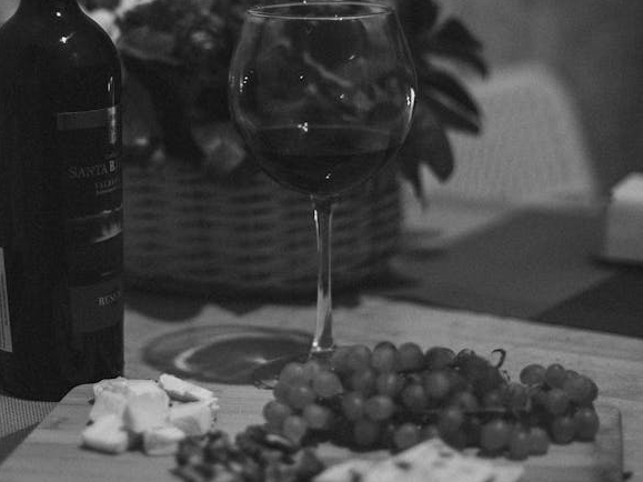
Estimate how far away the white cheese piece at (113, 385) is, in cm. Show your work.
Opposite edges: (93, 388), (128, 385)
Actual size: about 2.4 cm
Size in pixels = sqrt((128 - 93)^2 + (388 - 385)^2) = 35 px
Focal length: about 1460 px
Distance = focal length * actual size / size in pixels = 1460 * 2.4 / 35 = 100.1 cm
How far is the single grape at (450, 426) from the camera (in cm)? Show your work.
Opposite edges: (452, 406), (452, 446)
Actual size: about 2.4 cm
Size in pixels = 446 - 406 = 40 px
Distance = focal length * actual size / size in pixels = 1460 * 2.4 / 40 = 87.6 cm
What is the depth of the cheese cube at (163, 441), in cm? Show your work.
Opposite edges: (142, 437), (184, 437)
Actual size: about 2.6 cm
Size in pixels = 184 - 142 = 42 px
Distance = focal length * actual size / size in pixels = 1460 * 2.6 / 42 = 90.4 cm
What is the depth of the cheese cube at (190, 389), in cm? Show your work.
Opposite edges: (157, 382), (217, 403)
Actual size: about 4.3 cm
Size in pixels = sqrt((217 - 157)^2 + (403 - 382)^2) = 64 px
Distance = focal length * actual size / size in pixels = 1460 * 4.3 / 64 = 98.1 cm
